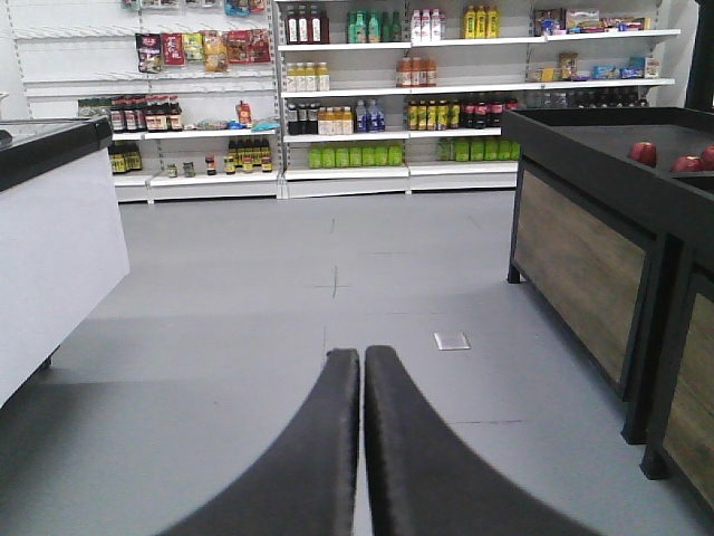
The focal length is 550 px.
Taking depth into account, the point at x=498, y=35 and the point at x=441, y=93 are 2 feet apart.
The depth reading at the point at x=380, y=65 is 13 feet.
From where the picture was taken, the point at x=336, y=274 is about 9 feet away.
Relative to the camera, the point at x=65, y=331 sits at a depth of 5 feet.
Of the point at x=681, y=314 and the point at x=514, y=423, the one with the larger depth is the point at x=514, y=423.
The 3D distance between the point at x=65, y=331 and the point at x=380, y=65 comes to 11 feet.
